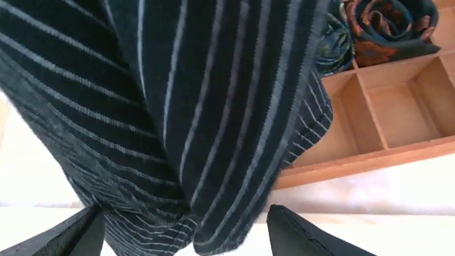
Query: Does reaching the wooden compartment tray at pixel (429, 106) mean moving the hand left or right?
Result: Right, I think.
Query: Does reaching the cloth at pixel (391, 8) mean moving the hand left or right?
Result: Right, I think.
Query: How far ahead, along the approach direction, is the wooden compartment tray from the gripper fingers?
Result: I'd say 7.4 inches.
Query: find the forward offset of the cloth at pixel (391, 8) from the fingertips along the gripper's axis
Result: Looks like 10.1 inches.
